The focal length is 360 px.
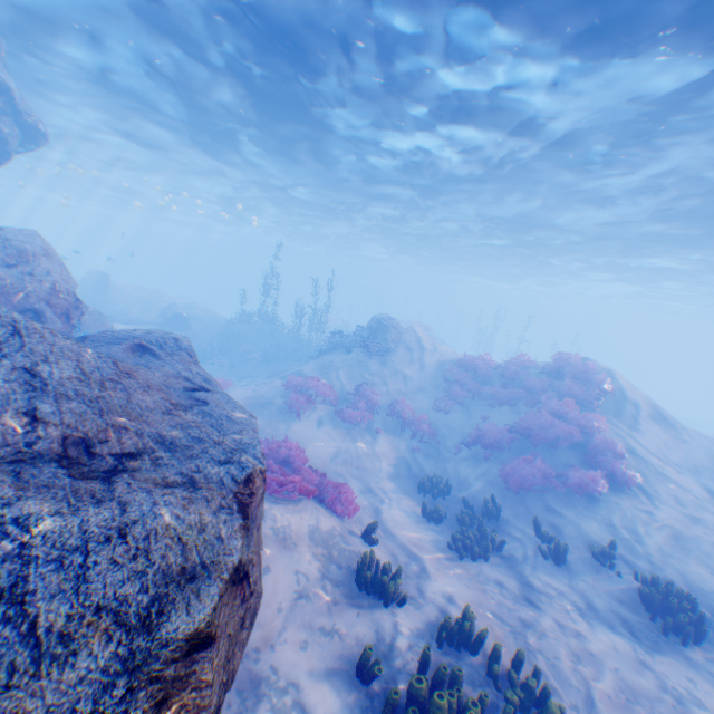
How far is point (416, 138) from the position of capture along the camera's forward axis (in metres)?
16.0

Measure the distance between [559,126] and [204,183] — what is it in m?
27.3

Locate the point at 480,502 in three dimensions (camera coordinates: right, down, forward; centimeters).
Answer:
(400, 473, 1159)

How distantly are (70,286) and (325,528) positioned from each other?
9664mm

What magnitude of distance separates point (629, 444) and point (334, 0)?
16.7 meters

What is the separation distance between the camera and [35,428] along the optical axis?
338 centimetres

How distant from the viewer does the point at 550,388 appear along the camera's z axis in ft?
52.9

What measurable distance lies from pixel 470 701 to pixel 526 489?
25.3ft

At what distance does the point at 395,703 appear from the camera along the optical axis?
4.48 meters

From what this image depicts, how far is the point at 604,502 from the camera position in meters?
10.5

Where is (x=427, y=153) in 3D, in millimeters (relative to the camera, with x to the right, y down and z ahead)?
(3404, -9784, 17156)

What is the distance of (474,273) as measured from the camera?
51.6 meters

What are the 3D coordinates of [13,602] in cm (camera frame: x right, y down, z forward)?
(-200, 143, 208)

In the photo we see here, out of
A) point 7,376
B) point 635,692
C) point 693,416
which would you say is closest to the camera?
point 7,376

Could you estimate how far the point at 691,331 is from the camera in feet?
245

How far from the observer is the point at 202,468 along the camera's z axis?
12.5 ft

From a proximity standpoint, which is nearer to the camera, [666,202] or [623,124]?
[623,124]

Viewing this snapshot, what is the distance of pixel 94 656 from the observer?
6.75 feet

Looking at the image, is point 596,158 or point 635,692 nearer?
point 635,692

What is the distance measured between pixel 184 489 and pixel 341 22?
505 inches

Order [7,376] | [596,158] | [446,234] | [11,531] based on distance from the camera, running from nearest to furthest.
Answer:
1. [11,531]
2. [7,376]
3. [596,158]
4. [446,234]

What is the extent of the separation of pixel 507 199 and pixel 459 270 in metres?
30.9

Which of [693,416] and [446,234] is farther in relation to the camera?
[693,416]
